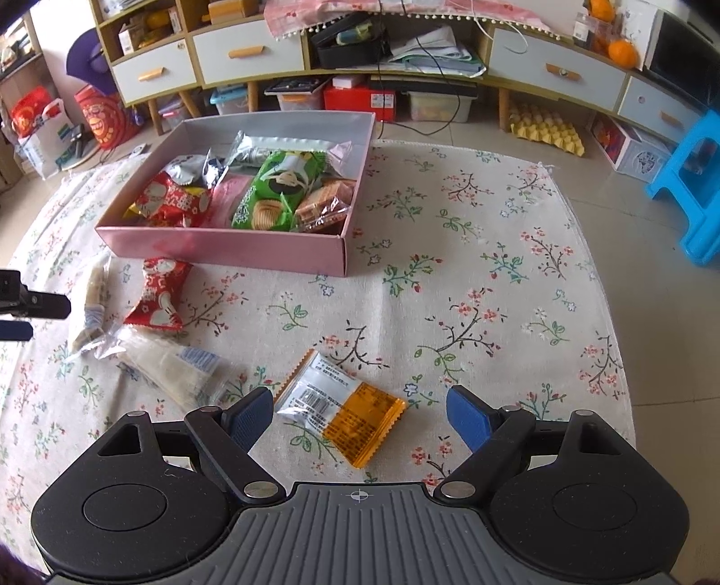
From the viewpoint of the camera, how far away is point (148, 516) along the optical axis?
0.042 m

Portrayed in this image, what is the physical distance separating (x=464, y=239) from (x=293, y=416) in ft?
0.650

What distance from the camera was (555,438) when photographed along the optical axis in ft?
0.251

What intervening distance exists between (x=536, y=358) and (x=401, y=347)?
9.8cm

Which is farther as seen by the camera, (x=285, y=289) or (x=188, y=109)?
(x=188, y=109)

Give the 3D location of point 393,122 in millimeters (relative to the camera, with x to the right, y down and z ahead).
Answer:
(106, -602, 954)

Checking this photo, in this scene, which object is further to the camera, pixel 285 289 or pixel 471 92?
pixel 471 92

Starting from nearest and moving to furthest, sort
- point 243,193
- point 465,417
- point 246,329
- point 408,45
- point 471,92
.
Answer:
point 465,417 < point 246,329 < point 243,193 < point 408,45 < point 471,92

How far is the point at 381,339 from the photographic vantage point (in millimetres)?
229

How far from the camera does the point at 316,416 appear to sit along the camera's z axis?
19.1 cm

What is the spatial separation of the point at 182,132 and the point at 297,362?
333 millimetres

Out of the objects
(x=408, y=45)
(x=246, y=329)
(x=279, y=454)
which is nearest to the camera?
(x=279, y=454)

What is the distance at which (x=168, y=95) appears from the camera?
915mm

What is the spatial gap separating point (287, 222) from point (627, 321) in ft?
2.452

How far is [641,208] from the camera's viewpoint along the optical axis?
0.775 metres

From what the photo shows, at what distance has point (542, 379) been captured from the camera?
0.678ft

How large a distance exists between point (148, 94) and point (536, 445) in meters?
1.397

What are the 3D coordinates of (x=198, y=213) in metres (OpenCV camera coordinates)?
(-0.134, -0.080, 0.245)

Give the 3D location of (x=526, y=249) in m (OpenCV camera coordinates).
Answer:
(0.146, -0.054, 0.269)

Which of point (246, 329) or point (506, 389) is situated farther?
point (246, 329)

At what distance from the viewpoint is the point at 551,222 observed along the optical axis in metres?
0.286

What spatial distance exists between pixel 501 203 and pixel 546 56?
80.7 centimetres

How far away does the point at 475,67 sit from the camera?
72.4 centimetres
